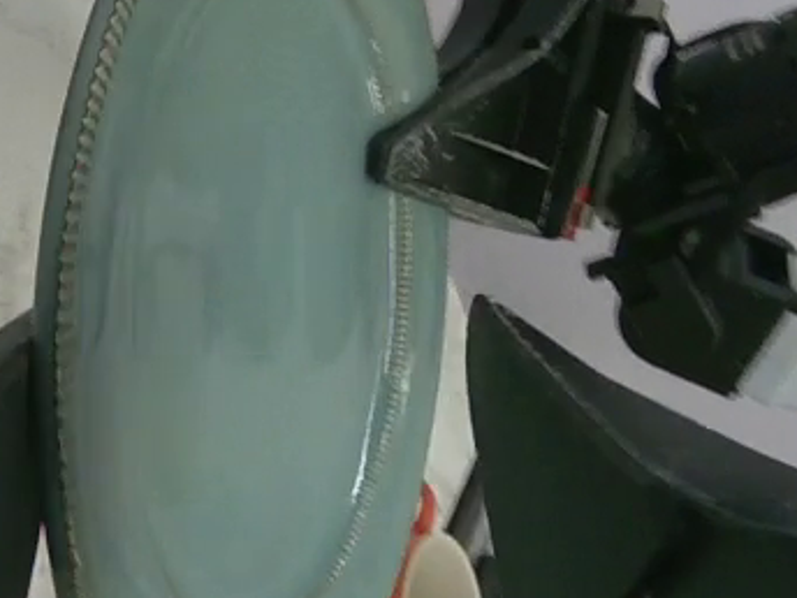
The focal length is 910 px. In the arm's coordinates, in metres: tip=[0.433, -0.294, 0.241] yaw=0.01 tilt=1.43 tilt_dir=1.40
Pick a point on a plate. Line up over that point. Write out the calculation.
Plate: at (239, 297)
Where the gripper would land: (147, 353)
Gap right in the image ≈ 0.036 m
Gap up in the image ≈ 0.024 m
Image right, in the arm's axes = (cos(yaw), sin(yaw)) = (cos(0.01), sin(0.01)) = (1.000, 0.010)
Image up, in the arm's axes = (-sin(yaw), cos(yaw)) = (-0.010, 1.000)
Move = gap right * image right + gap up * image up = 0.036 * (1.000, 0.010) + 0.024 * (-0.010, 1.000) = (0.036, 0.024) m
Target = tip + move = (0.433, -0.294) + (0.036, 0.024) = (0.469, -0.270) m
Length of the move = sqrt(0.036^2 + 0.024^2) = 0.043 m
Lined up before the move (within 0.02 m)? 0.043 >= 0.02, so no
